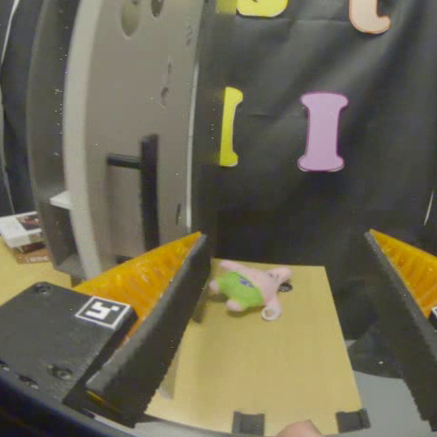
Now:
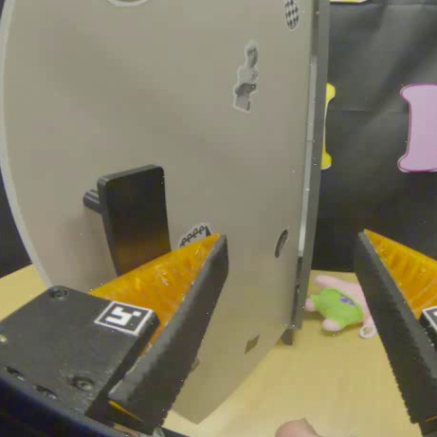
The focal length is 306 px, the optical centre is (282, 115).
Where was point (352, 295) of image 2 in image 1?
[251, 278]
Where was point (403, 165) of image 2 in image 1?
[302, 165]
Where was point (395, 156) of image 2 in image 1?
[295, 157]
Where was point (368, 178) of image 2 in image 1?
[270, 176]
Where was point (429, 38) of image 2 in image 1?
[332, 50]
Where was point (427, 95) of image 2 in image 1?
[325, 102]
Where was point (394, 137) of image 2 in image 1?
[295, 140]
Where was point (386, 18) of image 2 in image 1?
[294, 32]
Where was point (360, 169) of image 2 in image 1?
[263, 167]
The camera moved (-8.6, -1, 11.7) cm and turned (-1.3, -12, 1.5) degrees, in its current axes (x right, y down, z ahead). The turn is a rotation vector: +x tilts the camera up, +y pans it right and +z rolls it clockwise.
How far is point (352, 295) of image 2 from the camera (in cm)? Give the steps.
Match in image 1: (251, 278)
Lens distortion: too large to triangulate
Depth ≈ 59.8 cm
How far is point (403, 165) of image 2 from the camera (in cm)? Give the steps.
Match in image 1: (302, 165)
Lens distortion: too large to triangulate
Depth ≈ 90.5 cm
